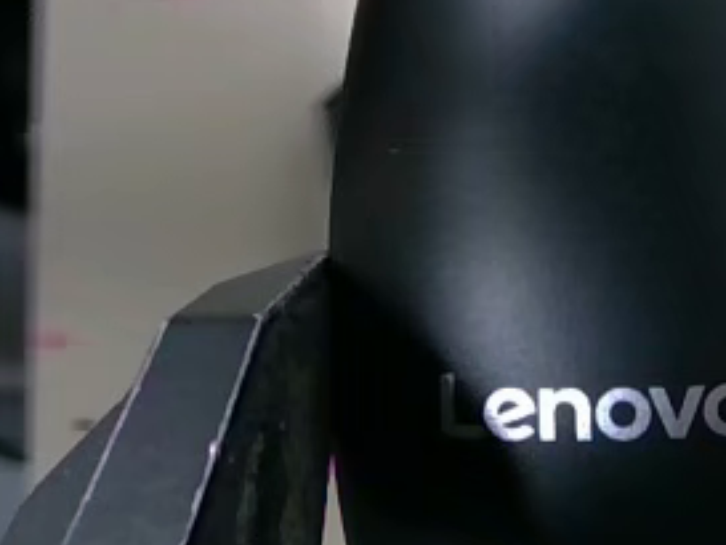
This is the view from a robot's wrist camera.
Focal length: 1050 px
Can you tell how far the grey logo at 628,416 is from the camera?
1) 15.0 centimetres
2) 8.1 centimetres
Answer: 2
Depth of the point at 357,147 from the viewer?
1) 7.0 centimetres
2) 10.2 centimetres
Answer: 2
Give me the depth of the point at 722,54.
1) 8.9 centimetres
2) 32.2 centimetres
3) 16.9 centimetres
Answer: 1
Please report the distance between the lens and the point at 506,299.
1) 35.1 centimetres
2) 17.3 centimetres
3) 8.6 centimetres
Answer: 3
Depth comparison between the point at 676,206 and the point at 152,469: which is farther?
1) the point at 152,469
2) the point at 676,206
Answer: 2
